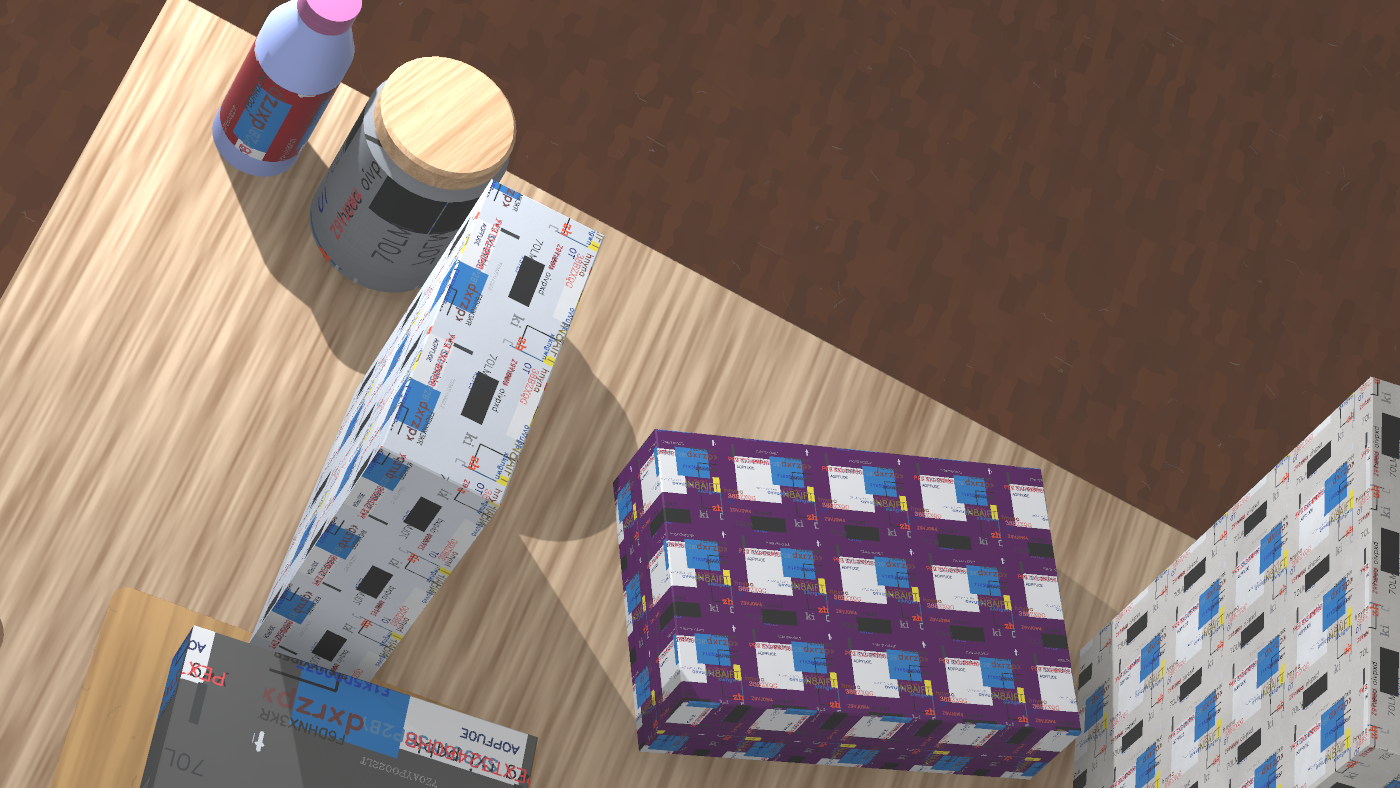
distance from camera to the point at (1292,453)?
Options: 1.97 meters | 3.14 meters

1.97 meters

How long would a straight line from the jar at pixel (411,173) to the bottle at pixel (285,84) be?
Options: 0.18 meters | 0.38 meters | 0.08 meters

0.08 meters

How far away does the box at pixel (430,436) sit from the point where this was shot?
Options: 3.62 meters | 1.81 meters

1.81 meters

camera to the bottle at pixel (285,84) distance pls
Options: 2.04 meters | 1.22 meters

2.04 meters

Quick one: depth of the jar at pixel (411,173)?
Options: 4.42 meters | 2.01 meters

2.01 meters

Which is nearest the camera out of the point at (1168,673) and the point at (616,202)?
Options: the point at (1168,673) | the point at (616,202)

the point at (1168,673)

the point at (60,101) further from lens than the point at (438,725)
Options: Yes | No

Yes

